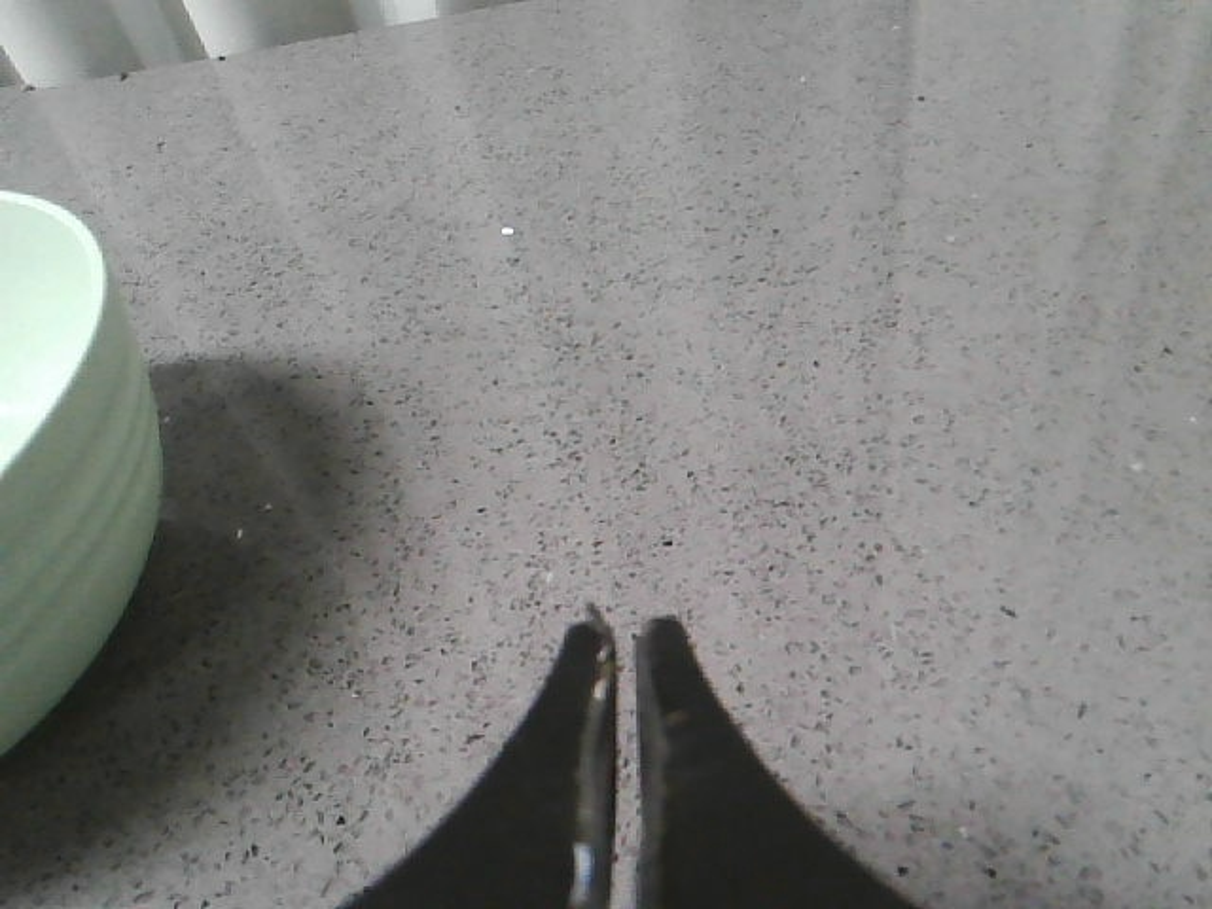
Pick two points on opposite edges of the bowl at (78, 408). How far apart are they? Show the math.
Physical size: about 11.3 cm
Edges: (80, 222), (80, 673)
Size in the image = 673 - 222 = 451 px
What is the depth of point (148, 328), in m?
0.379
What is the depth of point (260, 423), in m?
0.326
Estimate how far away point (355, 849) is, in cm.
21.3
